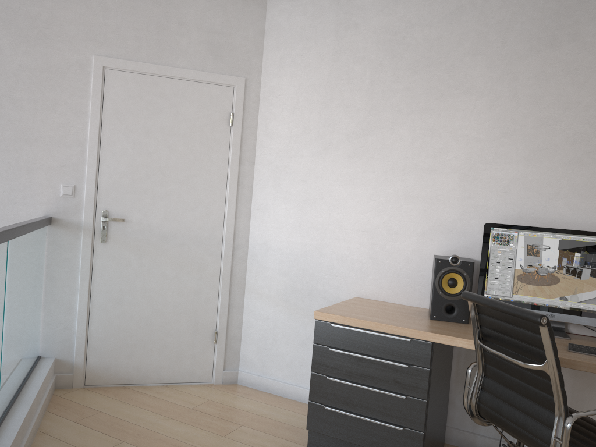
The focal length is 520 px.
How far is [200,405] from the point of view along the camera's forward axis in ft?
10.6

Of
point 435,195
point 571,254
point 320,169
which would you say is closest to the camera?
point 571,254

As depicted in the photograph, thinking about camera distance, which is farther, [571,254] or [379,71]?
[379,71]

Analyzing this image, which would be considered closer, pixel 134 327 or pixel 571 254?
pixel 571 254

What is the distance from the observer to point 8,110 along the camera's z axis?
10.3 ft

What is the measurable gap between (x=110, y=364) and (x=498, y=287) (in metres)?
2.46

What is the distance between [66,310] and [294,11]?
2.46m

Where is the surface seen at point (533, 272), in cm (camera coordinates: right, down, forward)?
(120, 25, 262)

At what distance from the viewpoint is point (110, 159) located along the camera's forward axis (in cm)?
332

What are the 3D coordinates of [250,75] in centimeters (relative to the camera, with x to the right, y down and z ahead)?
(-33, -102, 355)

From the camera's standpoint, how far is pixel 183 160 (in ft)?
11.3

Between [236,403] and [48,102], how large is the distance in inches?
87.5

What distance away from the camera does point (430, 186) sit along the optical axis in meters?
3.03

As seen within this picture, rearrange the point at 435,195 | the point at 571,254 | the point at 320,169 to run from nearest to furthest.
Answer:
the point at 571,254 < the point at 435,195 < the point at 320,169

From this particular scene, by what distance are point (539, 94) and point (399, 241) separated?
1.11m

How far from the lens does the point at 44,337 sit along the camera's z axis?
10.7ft

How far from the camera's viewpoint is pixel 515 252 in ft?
8.74

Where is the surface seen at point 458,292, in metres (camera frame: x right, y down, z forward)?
(0.84, 0.36, 2.70)

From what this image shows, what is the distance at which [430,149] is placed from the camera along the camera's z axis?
9.93 ft

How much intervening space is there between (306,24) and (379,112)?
813 millimetres

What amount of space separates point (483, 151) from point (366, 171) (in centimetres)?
70

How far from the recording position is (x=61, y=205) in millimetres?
3254

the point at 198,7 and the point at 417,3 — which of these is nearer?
the point at 417,3
